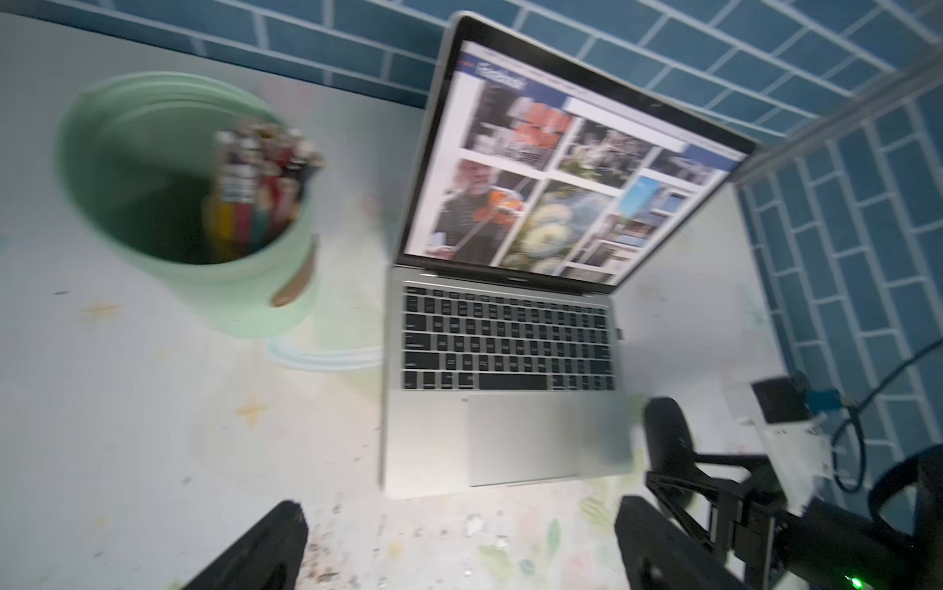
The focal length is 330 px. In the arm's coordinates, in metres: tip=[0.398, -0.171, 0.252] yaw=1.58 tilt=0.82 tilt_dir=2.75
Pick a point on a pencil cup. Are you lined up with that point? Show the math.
Pencil cup: at (135, 148)
Spot straight below the gripper: (361, 442)
Offset right in the image: about -0.149 m
Offset up in the image: about 0.158 m
Image right, in the arm's axes = (cos(yaw), sin(yaw)) = (cos(1.58), sin(1.58)) = (-0.009, 1.000)
Image up, in the arm's axes = (-sin(yaw), cos(yaw)) = (-1.000, -0.009)
Move = offset right * image right + offset up * image up = -0.149 * (-0.009, 1.000) + 0.158 * (-1.000, -0.009) = (-0.157, -0.150) m
Target = tip + move = (0.398, -0.171) + (-0.157, -0.150) = (0.241, -0.321) m
Length of the move = sqrt((-0.157)^2 + (-0.150)^2) = 0.217 m
Lined up (within 0.02 m)? 0.217 >= 0.02, so no
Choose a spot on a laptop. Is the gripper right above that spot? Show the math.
Laptop: at (565, 170)
Spot straight below the gripper: (361, 442)
Offset right in the image: about 0.135 m
Offset up in the image: about 0.212 m
Image right, in the arm's axes = (cos(yaw), sin(yaw)) = (cos(1.58), sin(1.58)) = (-0.009, 1.000)
Image up, in the arm's axes = (-sin(yaw), cos(yaw)) = (-1.000, -0.009)
Move = offset right * image right + offset up * image up = 0.135 * (-0.009, 1.000) + 0.212 * (-1.000, -0.009) = (-0.213, 0.133) m
Target = tip + move = (0.398, -0.171) + (-0.213, 0.133) = (0.185, -0.038) m
Length of the move = sqrt((-0.213)^2 + 0.133^2) = 0.251 m
Lined up (within 0.02 m)? 0.251 >= 0.02, so no
